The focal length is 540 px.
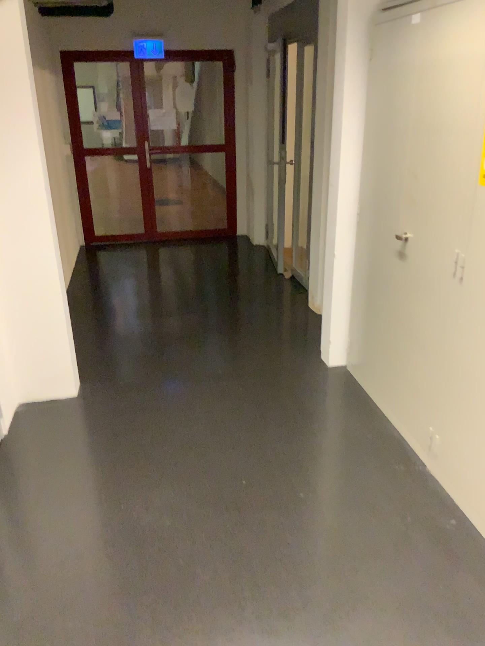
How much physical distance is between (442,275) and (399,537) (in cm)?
103

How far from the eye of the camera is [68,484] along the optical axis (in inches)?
92.4

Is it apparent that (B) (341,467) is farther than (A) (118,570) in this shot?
Yes

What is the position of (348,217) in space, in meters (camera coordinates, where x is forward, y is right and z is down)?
(2.92, 0.59, -0.54)

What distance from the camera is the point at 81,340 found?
3807 millimetres

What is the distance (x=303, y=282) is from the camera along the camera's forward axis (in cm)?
489

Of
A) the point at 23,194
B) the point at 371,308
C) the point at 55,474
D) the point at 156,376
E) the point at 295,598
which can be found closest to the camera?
the point at 295,598

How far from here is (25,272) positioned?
274 cm

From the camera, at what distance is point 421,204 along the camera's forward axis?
7.33 ft

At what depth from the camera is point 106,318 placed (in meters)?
4.17

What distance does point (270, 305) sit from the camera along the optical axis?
439 centimetres

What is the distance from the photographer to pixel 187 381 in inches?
126

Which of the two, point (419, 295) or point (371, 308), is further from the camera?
point (371, 308)

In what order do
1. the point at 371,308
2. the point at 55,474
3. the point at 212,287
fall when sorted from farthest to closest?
the point at 212,287
the point at 371,308
the point at 55,474

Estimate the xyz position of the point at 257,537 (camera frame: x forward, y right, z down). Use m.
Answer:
(2.04, 0.06, 0.85)

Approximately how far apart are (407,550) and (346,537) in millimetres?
221

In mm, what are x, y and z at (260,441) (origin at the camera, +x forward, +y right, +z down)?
(2617, 92, 616)

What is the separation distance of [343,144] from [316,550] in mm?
1989

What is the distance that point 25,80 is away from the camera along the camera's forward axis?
2490 mm

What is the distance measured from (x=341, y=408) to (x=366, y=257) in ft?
2.70

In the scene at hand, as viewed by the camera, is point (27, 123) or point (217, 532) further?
point (27, 123)

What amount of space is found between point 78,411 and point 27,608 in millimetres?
1238

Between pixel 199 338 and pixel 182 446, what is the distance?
1.31 m
